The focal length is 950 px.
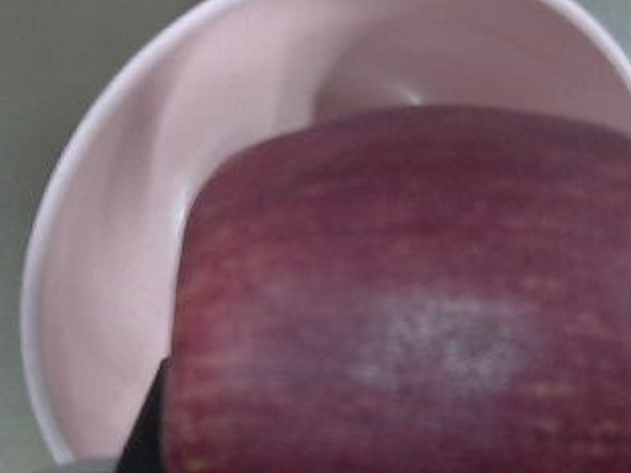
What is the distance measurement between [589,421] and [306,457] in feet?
0.104

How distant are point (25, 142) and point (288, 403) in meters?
0.109

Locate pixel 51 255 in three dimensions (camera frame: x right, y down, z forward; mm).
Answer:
(-47, 3, 171)

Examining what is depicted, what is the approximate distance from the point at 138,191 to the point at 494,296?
4.25 inches

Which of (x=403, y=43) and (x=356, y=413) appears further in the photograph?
(x=403, y=43)

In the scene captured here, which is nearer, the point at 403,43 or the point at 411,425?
the point at 411,425

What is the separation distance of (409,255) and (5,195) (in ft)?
0.374

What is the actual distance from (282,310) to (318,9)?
101 millimetres

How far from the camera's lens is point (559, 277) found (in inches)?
4.29

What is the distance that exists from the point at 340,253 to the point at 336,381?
0.048ft

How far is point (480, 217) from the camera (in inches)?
4.40

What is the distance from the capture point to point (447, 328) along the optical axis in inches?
4.22

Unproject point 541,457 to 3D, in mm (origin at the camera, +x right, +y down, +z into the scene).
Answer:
(25, 25, 106)

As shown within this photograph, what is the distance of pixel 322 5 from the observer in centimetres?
19.3

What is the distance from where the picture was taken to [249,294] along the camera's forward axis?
11.2 centimetres

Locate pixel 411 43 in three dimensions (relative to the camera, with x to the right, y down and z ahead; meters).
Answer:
(0.021, -0.042, 0.205)

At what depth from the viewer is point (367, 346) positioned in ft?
0.351

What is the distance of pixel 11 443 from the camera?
0.216m

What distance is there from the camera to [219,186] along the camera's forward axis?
4.97 inches

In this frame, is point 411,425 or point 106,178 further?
point 106,178

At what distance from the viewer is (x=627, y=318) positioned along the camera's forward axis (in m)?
0.108
